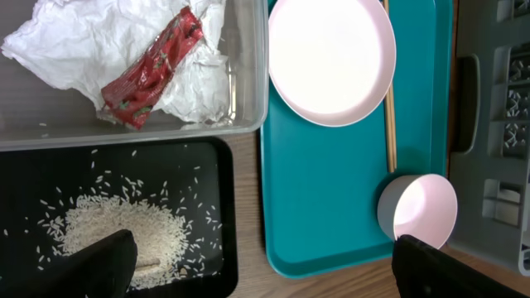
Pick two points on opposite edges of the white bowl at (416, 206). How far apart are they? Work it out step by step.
True span ≈ 11.8 cm
Edges: (380, 200), (456, 215)
Span in pixels = √((456 - 380)² + (215 - 200)²) = 77 px
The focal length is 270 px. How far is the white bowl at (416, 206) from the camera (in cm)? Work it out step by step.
Distance from the camera = focal length · true span / span in pixels = 270 · 11.8 / 77 = 41.4 cm
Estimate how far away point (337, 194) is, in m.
0.383
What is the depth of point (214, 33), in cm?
29.1
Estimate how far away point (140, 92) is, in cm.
24.4
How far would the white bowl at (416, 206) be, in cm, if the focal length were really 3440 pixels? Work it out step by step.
Distance from the camera = focal length · true span / span in pixels = 3440 · 11.8 / 77 = 527.2 cm
